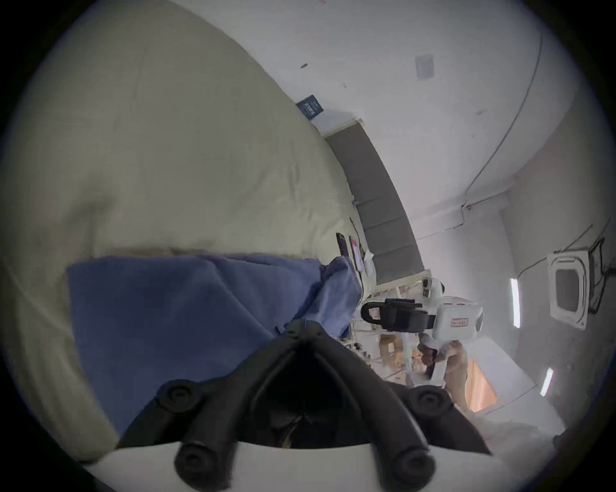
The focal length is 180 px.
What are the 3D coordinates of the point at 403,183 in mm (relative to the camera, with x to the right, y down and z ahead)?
(1375, -924, 2310)

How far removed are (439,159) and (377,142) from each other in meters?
1.18

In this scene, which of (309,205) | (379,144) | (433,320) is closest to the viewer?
(433,320)

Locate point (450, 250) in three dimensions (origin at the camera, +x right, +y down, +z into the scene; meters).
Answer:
(3.351, 0.072, 3.454)

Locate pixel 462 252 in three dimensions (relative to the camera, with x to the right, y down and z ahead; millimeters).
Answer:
(3669, 126, 3319)

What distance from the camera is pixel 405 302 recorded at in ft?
0.92

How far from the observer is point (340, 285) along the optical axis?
0.29 metres

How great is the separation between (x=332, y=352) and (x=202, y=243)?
0.16 meters

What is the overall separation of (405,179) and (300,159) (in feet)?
7.54

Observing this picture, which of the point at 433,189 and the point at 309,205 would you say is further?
the point at 433,189

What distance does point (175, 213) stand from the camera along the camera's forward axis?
14.2 cm

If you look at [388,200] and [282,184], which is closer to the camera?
[282,184]

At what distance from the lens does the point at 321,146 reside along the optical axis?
3.090 feet

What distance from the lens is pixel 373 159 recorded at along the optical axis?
3.445 ft

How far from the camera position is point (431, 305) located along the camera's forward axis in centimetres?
25.1

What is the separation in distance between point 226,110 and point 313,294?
0.36 metres

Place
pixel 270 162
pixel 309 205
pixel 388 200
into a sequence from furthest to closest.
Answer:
pixel 388 200 → pixel 309 205 → pixel 270 162

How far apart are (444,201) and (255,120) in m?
4.37

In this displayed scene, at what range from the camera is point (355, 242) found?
846mm

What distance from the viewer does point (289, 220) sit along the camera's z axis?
34.5 centimetres

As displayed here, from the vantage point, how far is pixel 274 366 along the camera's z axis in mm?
66

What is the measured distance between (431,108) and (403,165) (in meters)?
0.87

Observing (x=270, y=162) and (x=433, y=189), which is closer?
(x=270, y=162)
